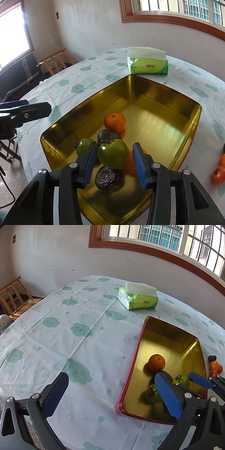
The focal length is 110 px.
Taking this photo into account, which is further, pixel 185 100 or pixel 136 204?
pixel 185 100

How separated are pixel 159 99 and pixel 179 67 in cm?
29.2

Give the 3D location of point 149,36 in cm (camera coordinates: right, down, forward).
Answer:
(29.3, -62.0, 66.8)

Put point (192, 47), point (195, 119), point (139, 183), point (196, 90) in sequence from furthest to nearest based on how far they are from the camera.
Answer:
point (192, 47), point (196, 90), point (195, 119), point (139, 183)

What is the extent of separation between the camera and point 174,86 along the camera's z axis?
0.888 ft

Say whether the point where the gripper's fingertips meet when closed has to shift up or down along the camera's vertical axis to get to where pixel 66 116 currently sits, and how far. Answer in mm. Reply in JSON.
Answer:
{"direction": "up", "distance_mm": 36}

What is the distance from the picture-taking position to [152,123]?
193 mm

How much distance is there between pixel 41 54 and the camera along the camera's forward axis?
6.253 feet

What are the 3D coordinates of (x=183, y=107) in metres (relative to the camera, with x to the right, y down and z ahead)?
(0.142, -0.011, 0.180)

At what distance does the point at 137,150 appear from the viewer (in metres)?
0.098

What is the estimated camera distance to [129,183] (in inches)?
4.93

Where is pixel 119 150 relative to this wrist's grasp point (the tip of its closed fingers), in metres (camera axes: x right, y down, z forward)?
(0.004, -0.001, -0.017)

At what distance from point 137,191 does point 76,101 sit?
25.0 centimetres

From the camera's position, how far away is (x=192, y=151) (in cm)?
13.7

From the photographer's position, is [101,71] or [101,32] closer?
[101,71]

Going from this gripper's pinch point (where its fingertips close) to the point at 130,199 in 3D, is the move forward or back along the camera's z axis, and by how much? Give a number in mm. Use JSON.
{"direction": "back", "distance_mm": 19}

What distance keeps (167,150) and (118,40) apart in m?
1.126

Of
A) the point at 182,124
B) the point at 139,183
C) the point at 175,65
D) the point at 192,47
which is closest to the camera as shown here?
the point at 139,183

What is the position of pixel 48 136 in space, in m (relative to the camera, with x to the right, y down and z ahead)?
(-0.110, 0.040, 0.155)

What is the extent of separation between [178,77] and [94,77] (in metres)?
0.298

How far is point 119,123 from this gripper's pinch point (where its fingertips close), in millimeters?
53

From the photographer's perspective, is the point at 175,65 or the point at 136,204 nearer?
the point at 136,204

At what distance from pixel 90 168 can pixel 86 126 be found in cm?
13.4

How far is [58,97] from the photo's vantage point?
0.308 m

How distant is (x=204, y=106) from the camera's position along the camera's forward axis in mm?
202

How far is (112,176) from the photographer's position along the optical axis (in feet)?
0.359

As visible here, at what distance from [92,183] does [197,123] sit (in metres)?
0.181
